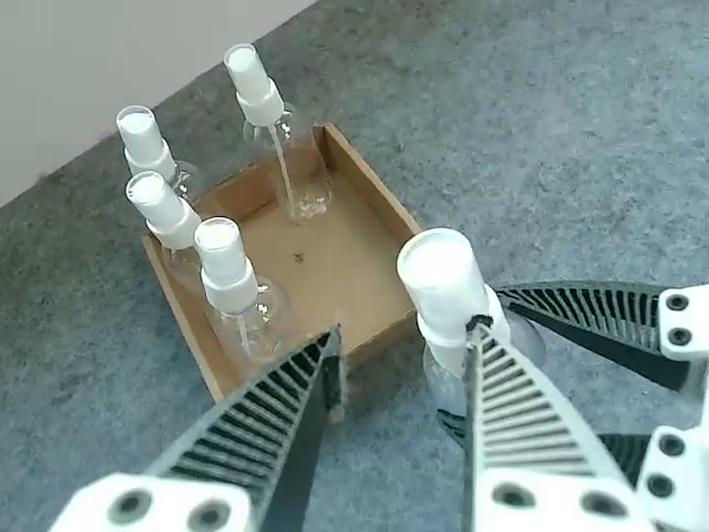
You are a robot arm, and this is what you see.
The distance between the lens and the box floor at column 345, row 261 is 349 mm.
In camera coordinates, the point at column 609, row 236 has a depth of 321 mm.
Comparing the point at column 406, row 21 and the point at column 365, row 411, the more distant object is the point at column 406, row 21.
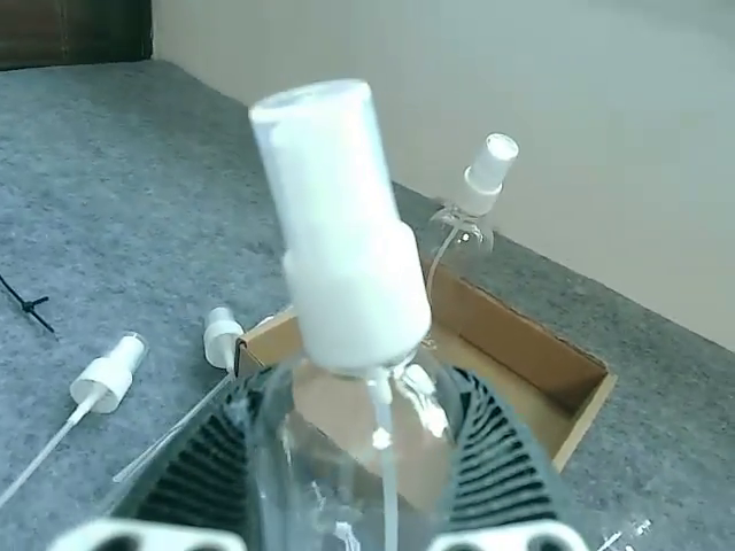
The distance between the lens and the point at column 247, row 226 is 417 mm.
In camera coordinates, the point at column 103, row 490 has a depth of 225 mm.
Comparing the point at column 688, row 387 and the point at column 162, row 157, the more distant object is the point at column 162, row 157.
